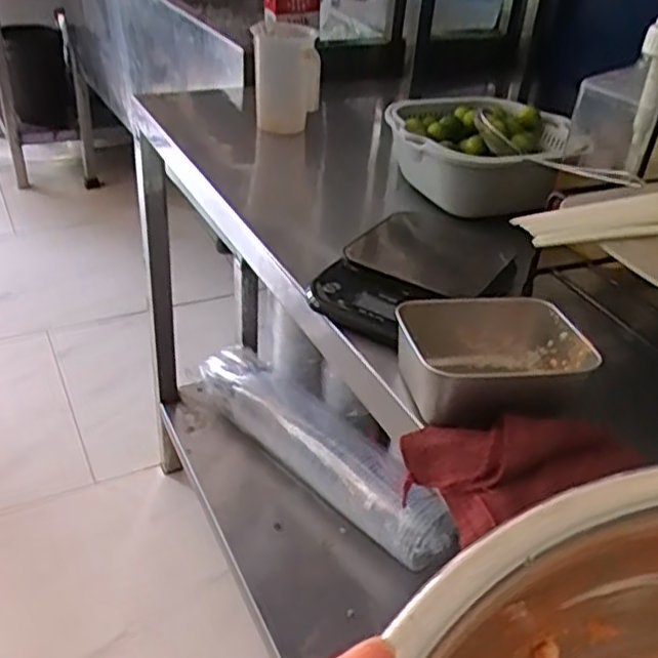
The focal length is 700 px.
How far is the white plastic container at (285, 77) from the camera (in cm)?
102.0
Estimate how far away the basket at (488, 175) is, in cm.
84.2
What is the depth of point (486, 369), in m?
0.510
